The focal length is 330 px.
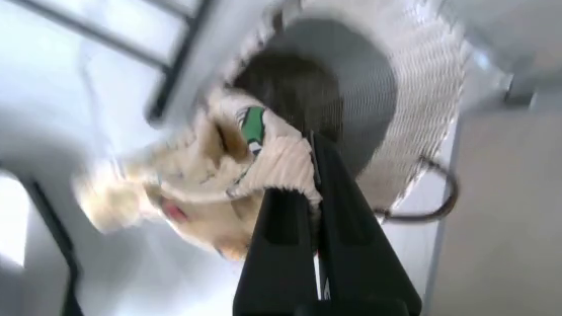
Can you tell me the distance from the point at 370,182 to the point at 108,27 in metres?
0.64

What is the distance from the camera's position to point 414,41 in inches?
24.00

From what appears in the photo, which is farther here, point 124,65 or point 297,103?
point 297,103

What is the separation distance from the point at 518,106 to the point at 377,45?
73.1 centimetres

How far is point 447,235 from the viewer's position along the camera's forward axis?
1106 millimetres

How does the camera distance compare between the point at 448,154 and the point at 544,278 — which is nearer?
the point at 544,278

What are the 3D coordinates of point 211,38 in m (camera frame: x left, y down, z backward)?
(0.174, -0.296, -0.807)

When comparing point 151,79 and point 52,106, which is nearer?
point 52,106

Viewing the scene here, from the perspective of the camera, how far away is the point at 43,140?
0.65m

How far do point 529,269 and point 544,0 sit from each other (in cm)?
82.3

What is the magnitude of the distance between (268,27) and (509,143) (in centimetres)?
100.8

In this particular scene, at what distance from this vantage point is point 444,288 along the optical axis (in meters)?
1.06

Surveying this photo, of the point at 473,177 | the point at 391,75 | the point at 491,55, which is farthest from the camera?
the point at 491,55

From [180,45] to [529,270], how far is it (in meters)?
1.09

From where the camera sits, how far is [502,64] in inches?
52.60

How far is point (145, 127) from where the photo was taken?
0.73m

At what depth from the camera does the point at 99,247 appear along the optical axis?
2.251ft

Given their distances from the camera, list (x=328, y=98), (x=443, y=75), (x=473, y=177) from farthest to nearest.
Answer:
(x=473, y=177)
(x=328, y=98)
(x=443, y=75)

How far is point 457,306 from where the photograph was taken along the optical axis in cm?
101.8

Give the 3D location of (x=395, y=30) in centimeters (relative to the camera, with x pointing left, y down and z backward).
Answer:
(-21.3, -23.7, -60.8)

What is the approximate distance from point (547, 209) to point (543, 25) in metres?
0.65

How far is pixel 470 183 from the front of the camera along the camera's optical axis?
3.634ft

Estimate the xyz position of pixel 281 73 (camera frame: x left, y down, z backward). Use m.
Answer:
(0.001, -0.212, -0.819)
